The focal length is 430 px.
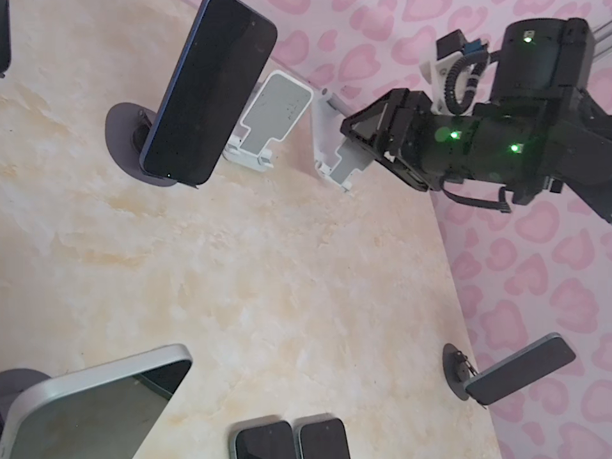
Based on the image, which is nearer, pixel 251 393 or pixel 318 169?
pixel 251 393

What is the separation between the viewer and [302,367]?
45.8 centimetres

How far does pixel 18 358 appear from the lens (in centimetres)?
26.9

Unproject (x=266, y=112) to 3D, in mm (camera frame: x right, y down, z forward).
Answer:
(-46, -117, 486)

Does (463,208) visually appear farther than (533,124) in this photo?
Yes

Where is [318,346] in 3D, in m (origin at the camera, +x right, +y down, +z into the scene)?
(0.013, 0.128, 0.488)

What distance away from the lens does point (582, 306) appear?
0.74 metres

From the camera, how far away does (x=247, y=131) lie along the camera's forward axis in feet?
1.61

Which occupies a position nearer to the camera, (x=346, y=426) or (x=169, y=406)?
(x=169, y=406)

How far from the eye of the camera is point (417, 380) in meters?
0.61

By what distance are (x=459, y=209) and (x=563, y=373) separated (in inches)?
13.53

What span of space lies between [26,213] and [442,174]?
37.6cm

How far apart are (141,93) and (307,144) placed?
0.26m

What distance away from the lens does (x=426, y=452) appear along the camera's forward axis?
1.830 ft

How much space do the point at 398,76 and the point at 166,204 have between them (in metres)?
0.53

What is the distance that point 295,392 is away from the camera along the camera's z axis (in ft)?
1.43

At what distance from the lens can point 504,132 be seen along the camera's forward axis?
398 mm
